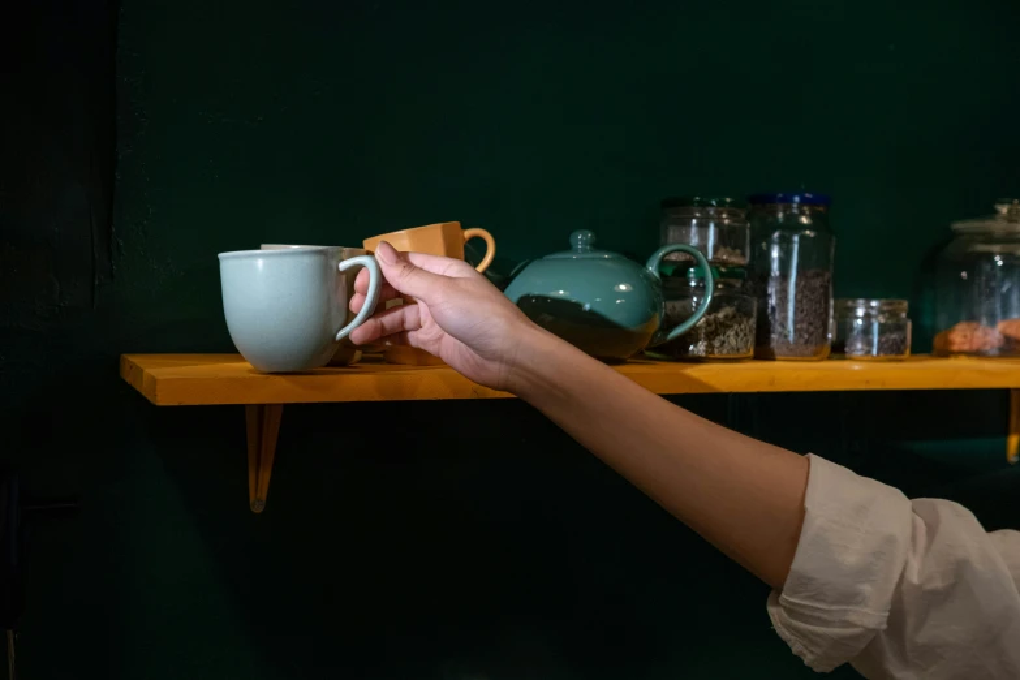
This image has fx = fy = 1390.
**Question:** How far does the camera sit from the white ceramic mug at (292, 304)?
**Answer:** 97 centimeters

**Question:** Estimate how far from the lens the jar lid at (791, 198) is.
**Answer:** 125 centimeters

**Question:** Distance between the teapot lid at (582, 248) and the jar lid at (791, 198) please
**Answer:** 24 centimeters

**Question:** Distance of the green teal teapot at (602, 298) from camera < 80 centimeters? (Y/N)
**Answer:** N

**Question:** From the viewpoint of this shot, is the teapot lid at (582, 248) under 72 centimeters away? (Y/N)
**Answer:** N

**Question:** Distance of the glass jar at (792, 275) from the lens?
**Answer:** 124 centimeters

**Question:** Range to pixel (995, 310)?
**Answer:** 134 centimeters

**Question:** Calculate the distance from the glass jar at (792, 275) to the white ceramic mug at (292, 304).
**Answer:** 49 centimeters

